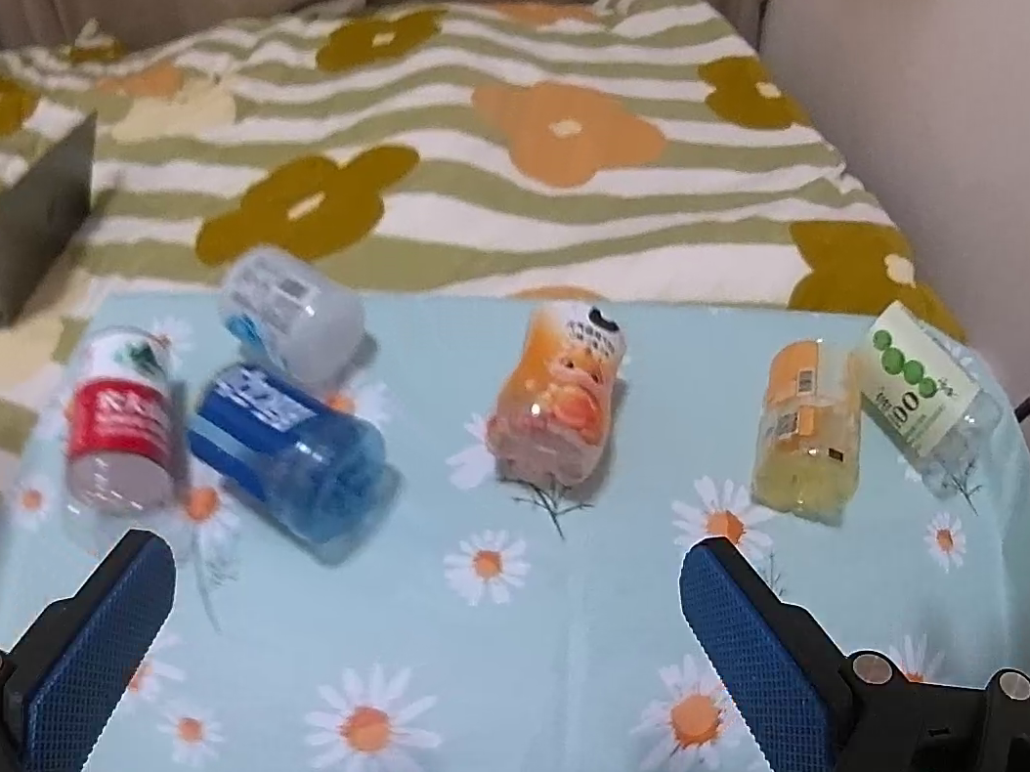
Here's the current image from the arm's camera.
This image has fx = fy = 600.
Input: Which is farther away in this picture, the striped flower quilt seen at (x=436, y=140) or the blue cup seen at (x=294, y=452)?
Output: the striped flower quilt
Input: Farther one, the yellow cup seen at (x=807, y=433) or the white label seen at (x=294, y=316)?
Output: the white label
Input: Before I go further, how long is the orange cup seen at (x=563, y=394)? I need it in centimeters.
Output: around 9.7 centimeters
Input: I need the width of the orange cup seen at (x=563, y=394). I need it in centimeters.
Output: around 5.5 centimeters
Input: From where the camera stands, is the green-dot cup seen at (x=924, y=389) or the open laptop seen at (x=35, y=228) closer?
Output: the green-dot cup
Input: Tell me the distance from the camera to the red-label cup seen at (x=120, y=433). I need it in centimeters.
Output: around 28.1 centimeters
